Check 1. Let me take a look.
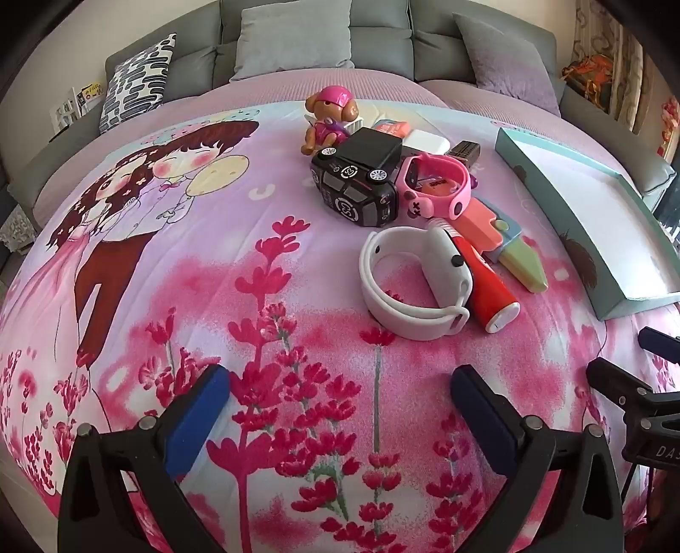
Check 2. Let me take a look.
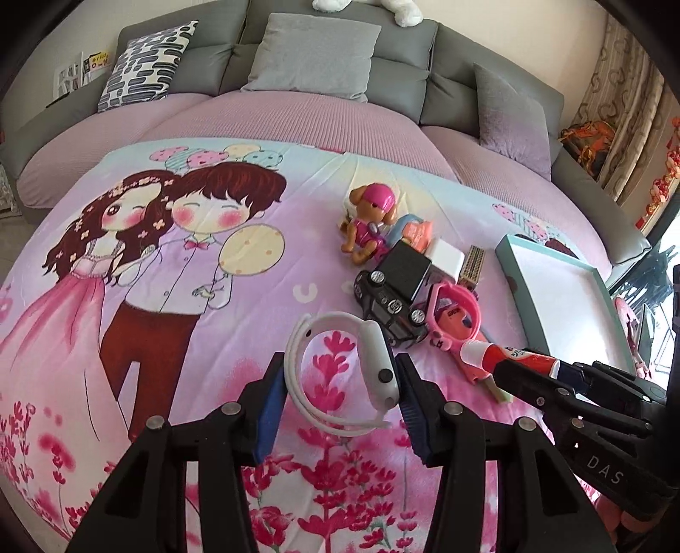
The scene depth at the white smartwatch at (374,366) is 10 centimeters.
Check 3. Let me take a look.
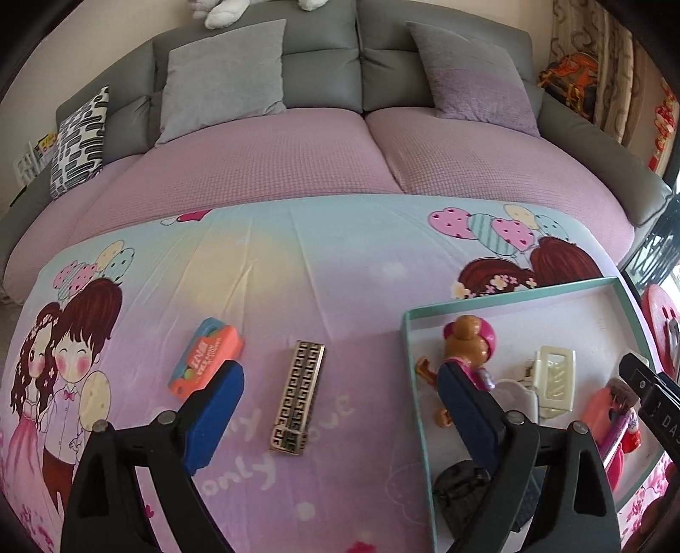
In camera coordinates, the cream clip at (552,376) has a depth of 14 centimeters.
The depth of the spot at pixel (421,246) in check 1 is 13 centimeters.
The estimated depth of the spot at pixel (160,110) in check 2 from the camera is 50 centimeters.
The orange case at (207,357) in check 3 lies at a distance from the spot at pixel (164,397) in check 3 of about 6 centimeters.
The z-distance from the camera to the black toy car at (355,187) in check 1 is 14 centimeters.
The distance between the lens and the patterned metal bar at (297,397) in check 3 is 16 centimeters.
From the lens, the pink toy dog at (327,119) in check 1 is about 18 centimeters away.
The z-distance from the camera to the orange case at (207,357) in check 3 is 17 centimeters.
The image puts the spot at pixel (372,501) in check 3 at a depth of 13 centimeters.
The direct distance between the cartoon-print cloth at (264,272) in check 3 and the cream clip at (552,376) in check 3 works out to 26 centimeters.
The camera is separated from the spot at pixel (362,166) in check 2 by 36 centimeters.
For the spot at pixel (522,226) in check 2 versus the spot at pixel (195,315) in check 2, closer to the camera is the spot at pixel (195,315) in check 2.
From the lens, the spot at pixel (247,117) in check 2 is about 45 centimeters away.
